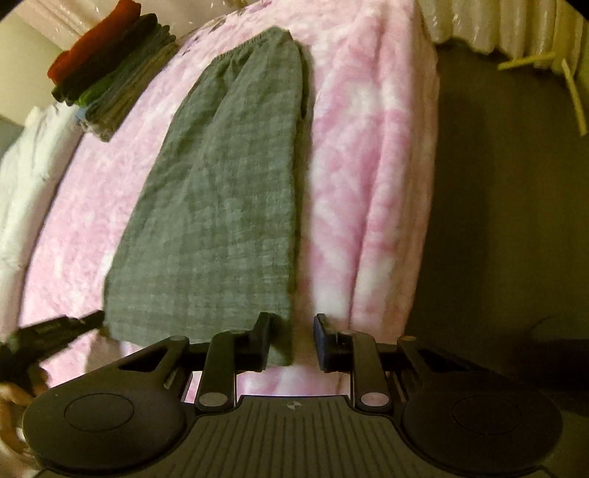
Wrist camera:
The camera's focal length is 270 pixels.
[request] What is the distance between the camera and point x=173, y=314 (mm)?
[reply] 205 millimetres
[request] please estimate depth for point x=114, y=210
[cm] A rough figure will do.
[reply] 38 centimetres
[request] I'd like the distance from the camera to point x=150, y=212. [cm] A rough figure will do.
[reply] 29 centimetres
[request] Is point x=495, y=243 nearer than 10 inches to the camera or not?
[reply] Nope
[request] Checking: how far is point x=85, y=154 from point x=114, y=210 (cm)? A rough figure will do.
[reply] 47 centimetres
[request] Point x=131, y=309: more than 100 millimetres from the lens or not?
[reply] Yep
